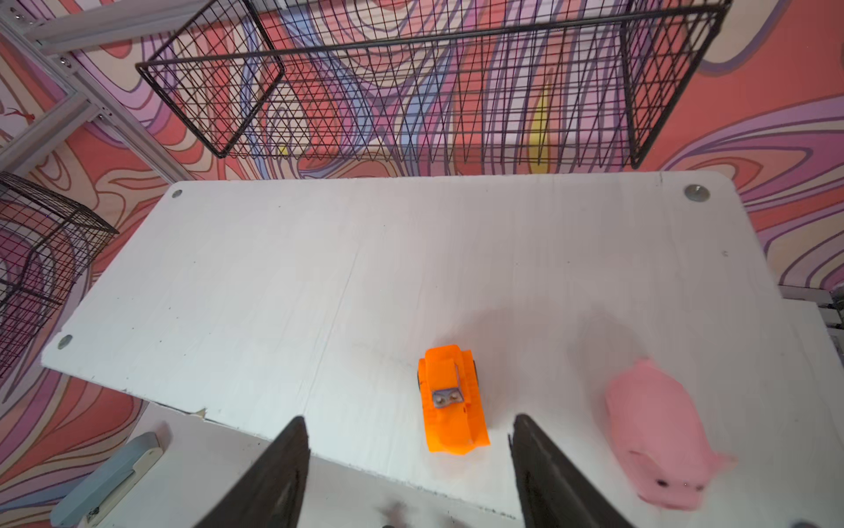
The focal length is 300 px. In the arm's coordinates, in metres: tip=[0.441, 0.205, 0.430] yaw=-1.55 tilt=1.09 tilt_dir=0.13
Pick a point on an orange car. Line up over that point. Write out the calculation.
Orange car: at (452, 411)
Going straight down, the gripper lands at: (433, 450)
Error right in the picture ≈ 0.011 m
Error up in the picture ≈ 0.013 m
Picture right, in the arm's axes = (cos(yaw), sin(yaw)) = (cos(-1.55), sin(-1.55)) = (0.021, -1.000)
Picture up, in the arm's axes = (-sin(yaw), cos(yaw)) = (1.000, 0.021)
Move = error right · picture right + error up · picture up = 0.011 · (0.021, -1.000) + 0.013 · (1.000, 0.021) = (0.013, -0.011) m
New position = tip + move = (0.441, 0.205) + (0.013, -0.011) = (0.454, 0.194) m
Length of the move = √(0.013² + (-0.011)²) = 0.017 m
Already lined up (within 0.02 m)? 0.017 < 0.02, so yes
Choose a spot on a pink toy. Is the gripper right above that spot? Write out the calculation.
Pink toy: at (669, 460)
Going straight down, the gripper lands at: (433, 450)
Error right in the picture ≈ 0.088 m
Error up in the picture ≈ -0.006 m
Picture right, in the arm's axes = (cos(yaw), sin(yaw)) = (cos(-1.55), sin(-1.55)) = (0.021, -1.000)
Picture up, in the arm's axes = (-sin(yaw), cos(yaw)) = (1.000, 0.021)
Move = error right · picture right + error up · picture up = 0.088 · (0.021, -1.000) + (-0.006) · (1.000, 0.021) = (-0.004, -0.088) m
New position = tip + move = (0.441, 0.205) + (-0.004, -0.088) = (0.437, 0.117) m
Length of the move = √((-0.004)² + (-0.088)²) = 0.088 m
Lined up (within 0.02 m)? 0.088 ≥ 0.02, so no
